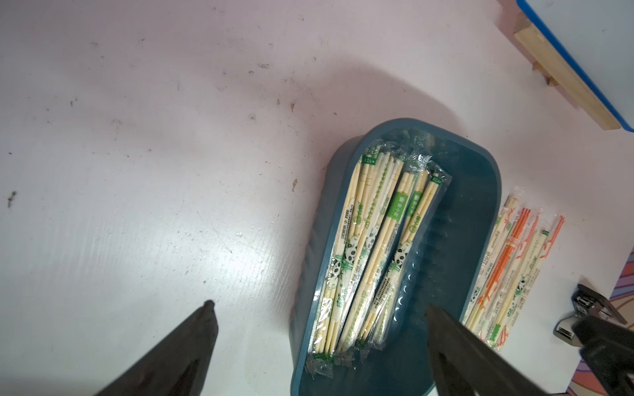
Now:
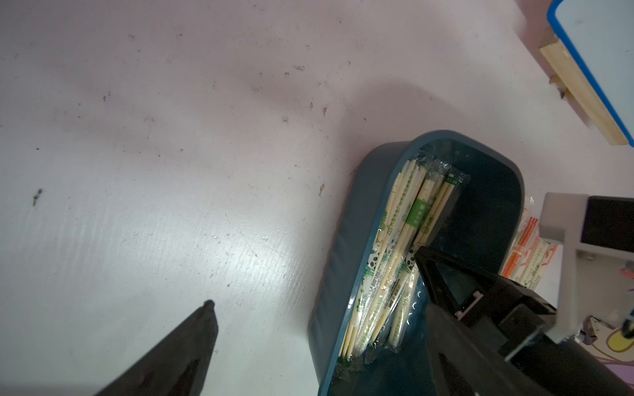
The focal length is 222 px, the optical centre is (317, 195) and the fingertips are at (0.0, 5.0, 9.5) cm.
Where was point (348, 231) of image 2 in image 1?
[319, 224]
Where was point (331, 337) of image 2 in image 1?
[301, 331]
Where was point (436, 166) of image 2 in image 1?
[413, 159]
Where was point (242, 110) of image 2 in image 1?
[208, 109]
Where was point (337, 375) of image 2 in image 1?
[319, 371]
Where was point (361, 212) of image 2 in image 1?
[328, 204]
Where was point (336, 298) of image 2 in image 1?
[308, 292]
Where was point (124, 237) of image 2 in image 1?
[98, 235]
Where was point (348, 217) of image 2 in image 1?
[320, 210]
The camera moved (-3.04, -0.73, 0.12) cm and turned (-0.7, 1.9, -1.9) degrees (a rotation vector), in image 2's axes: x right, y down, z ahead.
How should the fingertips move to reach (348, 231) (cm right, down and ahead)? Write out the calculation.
Same point in image 1: (319, 224)
Lens distortion: small
With the camera's turn undone = (319, 224) rotated by (0.7, -1.9, 1.9) degrees = (311, 221)
Shift in x = 311 - 348 = -37 px
Pixels from centre = 311 - 317 = -6 px
Depth = (focal length × move right - pixels from centre × move ahead) / shift = (222 × (-3.04) - (-6) × 0.12) / (-37) = (-674.88 - (-0.72)) / (-37) = -674.16 / (-37) = 18.2 cm
Right of the camera ≈ 2.6 cm
Down from the camera ≈ 2.8 cm
From the fingertips = (right, down, depth) - fingertips = (2.6, 2.8, 18.2) - (0.0, 5.0, 9.5) = (2.6, -2.2, 8.7) cm
Between the fingers? no
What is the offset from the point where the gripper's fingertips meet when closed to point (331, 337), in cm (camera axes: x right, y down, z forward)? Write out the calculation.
Same point in image 1: (301, 331)
Lens distortion: small
With the camera's turn undone = (301, 331) rotated by (0.7, -1.9, 1.9) degrees = (289, 327)
Shift in x = 289 - 331 = -42 px
Pixels from centre = 289 - 317 = -28 px
Depth = (focal length × move right - pixels from centre × move ahead) / shift = (222 × (-3.04) - (-28) × 0.12) / (-42) = (-674.88 - (-3.36)) / (-42) = -671.52 / (-42) = 16.0 cm
Right of the camera ≈ 1.0 cm
Down from the camera ≈ 9.6 cm
From the fingertips = (right, down, depth) - fingertips = (1.0, 9.6, 16.0) - (0.0, 5.0, 9.5) = (1.0, 4.6, 6.5) cm
Between the fingers? no
